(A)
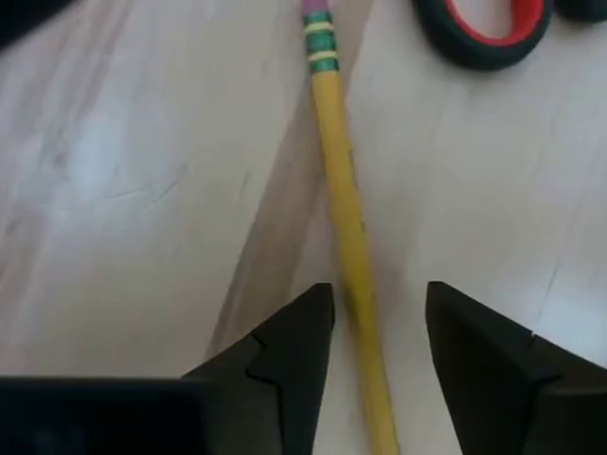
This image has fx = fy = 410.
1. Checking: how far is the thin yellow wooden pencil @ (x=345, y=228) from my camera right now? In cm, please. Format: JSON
{"value_cm": 8.8}
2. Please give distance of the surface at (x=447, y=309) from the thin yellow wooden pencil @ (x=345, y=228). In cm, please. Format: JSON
{"value_cm": 2.8}
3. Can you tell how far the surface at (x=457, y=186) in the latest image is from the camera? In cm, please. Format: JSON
{"value_cm": 9.0}
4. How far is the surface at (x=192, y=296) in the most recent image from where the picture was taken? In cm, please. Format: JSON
{"value_cm": 8.8}
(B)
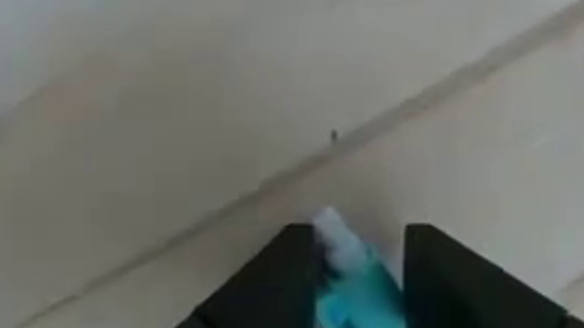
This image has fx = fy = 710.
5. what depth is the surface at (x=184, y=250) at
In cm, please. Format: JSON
{"value_cm": 10.2}
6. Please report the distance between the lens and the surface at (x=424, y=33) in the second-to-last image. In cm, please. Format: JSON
{"value_cm": 8.7}
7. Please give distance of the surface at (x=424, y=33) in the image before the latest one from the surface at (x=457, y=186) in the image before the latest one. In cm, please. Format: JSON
{"value_cm": 3.4}
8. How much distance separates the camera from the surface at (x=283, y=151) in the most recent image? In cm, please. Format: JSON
{"value_cm": 10.3}
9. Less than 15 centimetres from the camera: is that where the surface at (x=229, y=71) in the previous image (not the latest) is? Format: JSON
{"value": true}
